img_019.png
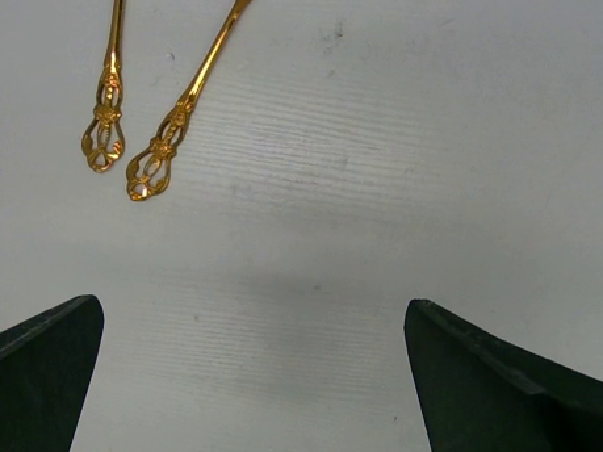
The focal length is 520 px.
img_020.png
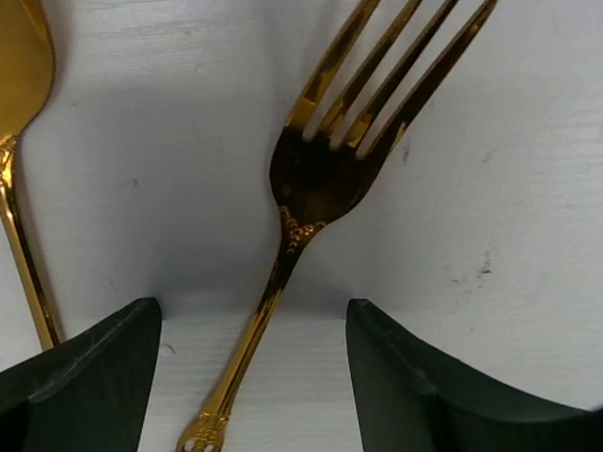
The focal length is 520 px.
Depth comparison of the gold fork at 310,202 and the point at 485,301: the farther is the point at 485,301.
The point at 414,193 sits 13.6 cm from the camera.
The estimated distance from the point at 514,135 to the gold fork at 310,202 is 5.3 cm.
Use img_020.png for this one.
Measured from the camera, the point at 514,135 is 13.1 cm away.
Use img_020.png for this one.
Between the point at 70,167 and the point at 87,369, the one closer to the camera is the point at 87,369.
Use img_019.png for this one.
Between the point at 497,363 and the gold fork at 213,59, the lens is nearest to the point at 497,363.
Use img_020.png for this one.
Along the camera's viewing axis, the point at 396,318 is 15.4 cm out.
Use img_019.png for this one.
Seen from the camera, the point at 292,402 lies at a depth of 30.5 cm.
